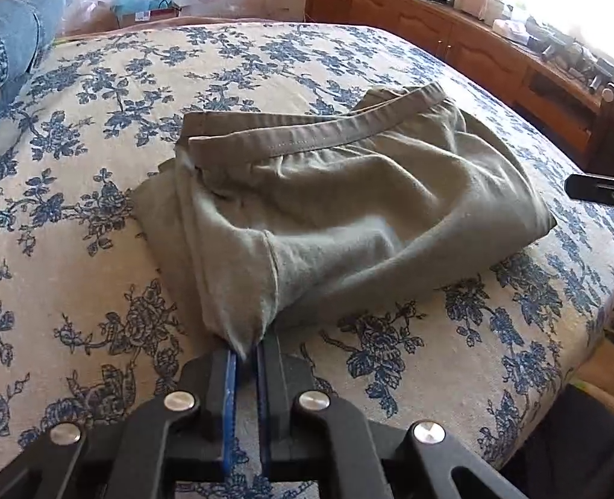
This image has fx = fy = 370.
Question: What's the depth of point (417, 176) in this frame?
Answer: 15.6 cm

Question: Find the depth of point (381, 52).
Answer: 41.4 cm

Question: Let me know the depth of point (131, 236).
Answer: 15.1 cm

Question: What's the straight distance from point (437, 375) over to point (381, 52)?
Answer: 40.6 cm

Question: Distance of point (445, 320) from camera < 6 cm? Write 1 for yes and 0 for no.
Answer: 0

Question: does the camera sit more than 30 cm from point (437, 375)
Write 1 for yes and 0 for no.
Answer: 0

